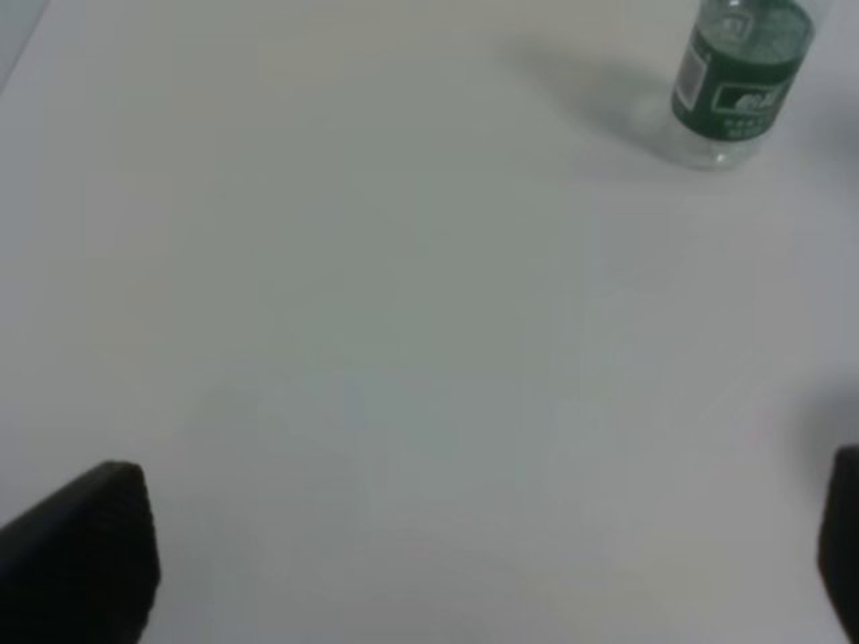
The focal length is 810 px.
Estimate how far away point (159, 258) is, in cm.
42.1
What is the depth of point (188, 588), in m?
0.319
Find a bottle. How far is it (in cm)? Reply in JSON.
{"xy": [746, 50], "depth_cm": 38.4}
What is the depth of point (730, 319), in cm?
40.4
